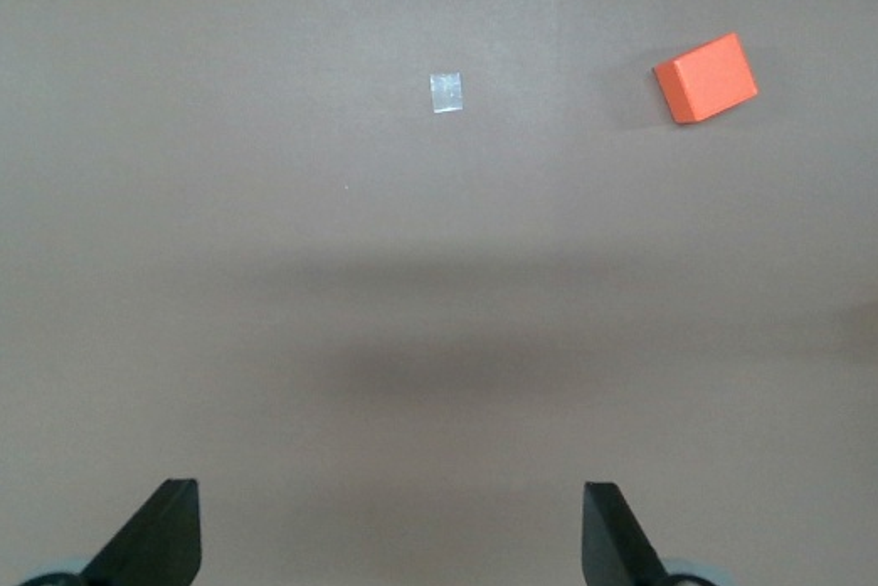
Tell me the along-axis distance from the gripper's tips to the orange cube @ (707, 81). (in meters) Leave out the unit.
0.328
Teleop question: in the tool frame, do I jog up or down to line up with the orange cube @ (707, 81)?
up
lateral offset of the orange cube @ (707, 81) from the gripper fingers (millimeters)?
210 right
